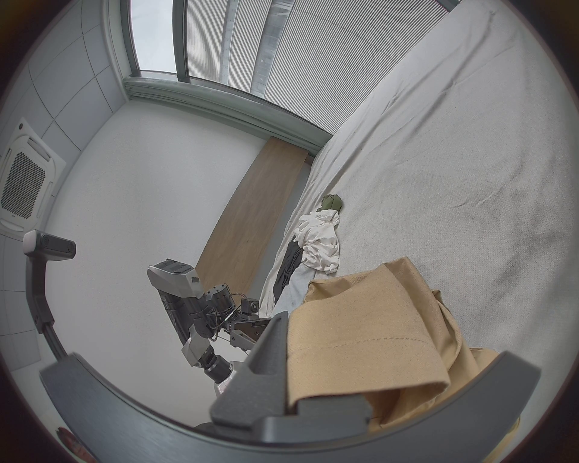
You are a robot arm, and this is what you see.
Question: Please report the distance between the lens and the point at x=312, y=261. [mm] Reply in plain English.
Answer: The depth is 480 mm.

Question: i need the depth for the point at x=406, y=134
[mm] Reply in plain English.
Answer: Looks like 297 mm.

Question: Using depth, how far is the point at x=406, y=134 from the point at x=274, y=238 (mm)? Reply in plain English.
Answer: Around 997 mm.

